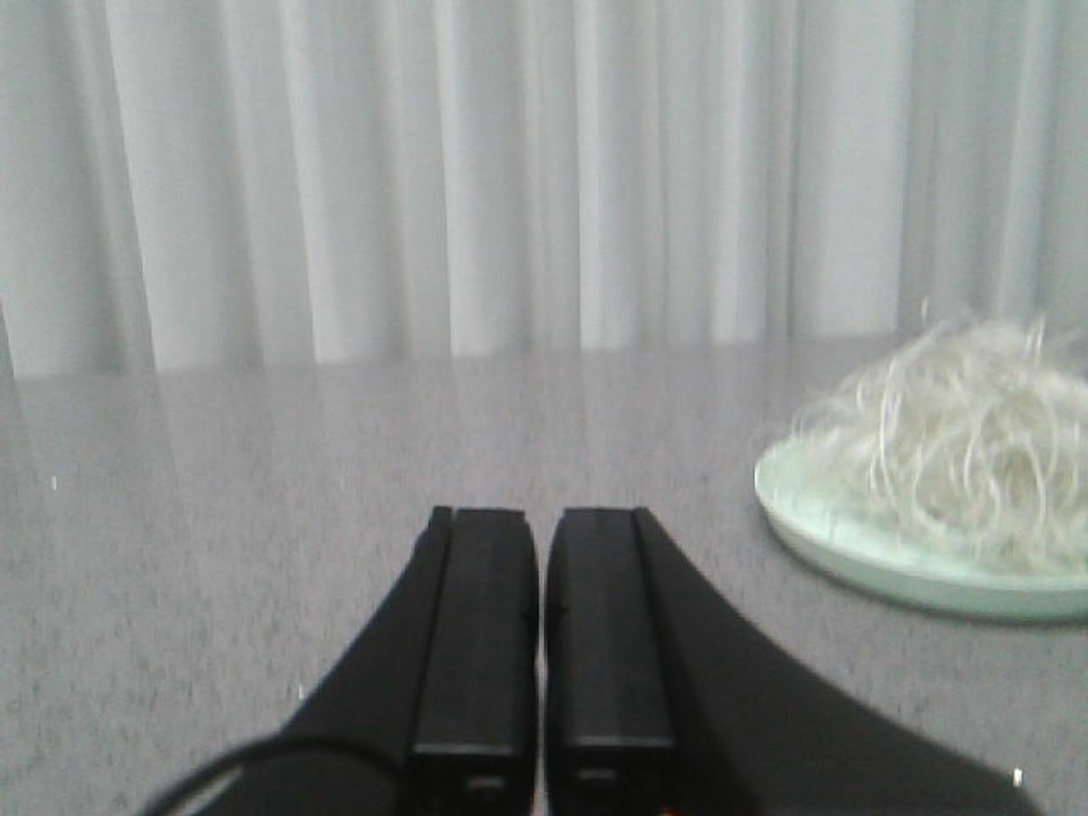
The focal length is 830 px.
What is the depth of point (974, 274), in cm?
81.3
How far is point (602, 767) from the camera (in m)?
0.075
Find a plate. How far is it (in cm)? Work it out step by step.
Pixel: (867, 553)
Edges: (755, 477), (1052, 620)
Apparent size = √((1052 − 755)² + (620 − 477)²) = 330 px
Actual size ≈ 13.7 cm
Depth = focal length × actual size / apparent size = 830 × 13.7 / 330 = 34.5 cm
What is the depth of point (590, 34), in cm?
73.1
